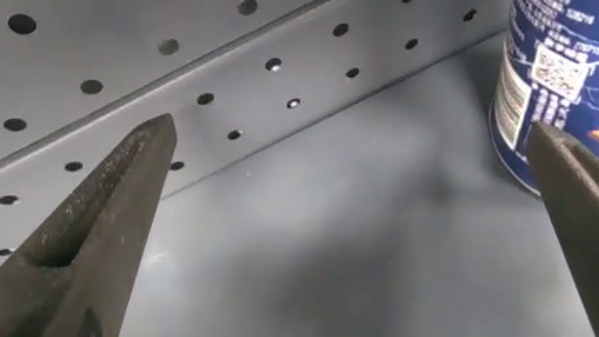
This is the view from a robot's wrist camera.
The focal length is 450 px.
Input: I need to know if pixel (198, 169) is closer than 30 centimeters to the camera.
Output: Yes
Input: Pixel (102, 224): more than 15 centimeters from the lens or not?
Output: No
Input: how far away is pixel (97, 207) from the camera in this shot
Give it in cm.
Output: 9.2
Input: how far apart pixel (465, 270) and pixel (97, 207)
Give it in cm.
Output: 10.8
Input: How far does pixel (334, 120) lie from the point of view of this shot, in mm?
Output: 180
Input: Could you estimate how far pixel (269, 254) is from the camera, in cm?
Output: 15.8
